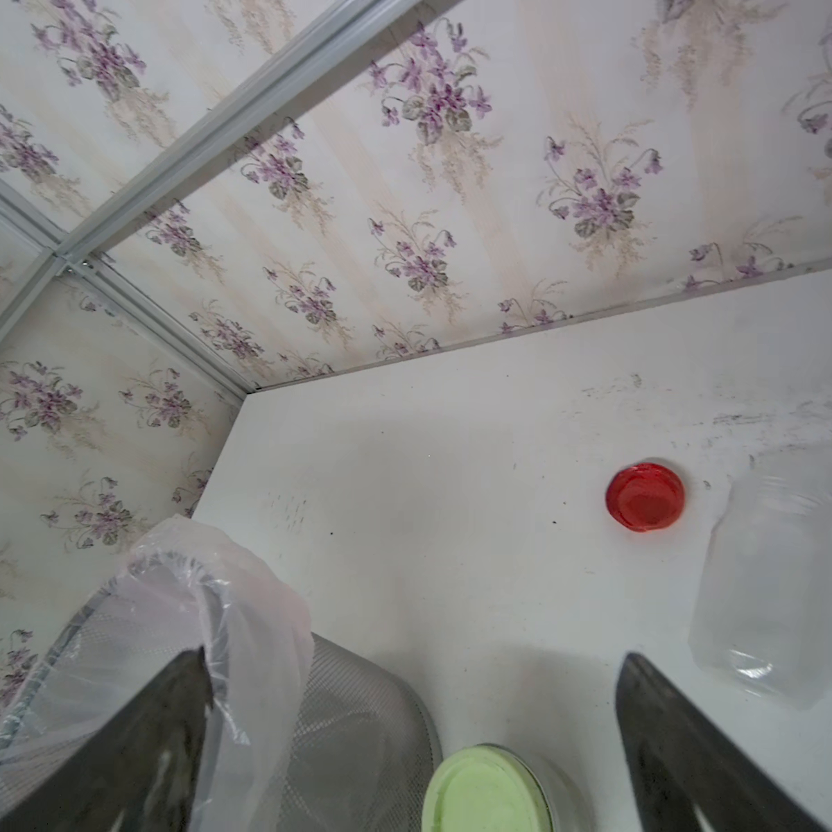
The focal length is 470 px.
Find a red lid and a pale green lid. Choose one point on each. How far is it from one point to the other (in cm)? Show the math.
Red lid: at (645, 495), depth: about 43.2 cm
Pale green lid: at (482, 795), depth: about 29.4 cm
Offset in the image plane: about 23.1 cm
Depth offset = 43.2 - 29.4 = 13.8 cm
Distance = sqrt(offset in the image plane^2 + depth offset^2) = sqrt(23.1^2 + 13.8^2) = 26.9 cm
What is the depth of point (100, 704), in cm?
36.1
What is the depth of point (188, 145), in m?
0.527
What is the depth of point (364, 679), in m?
0.382
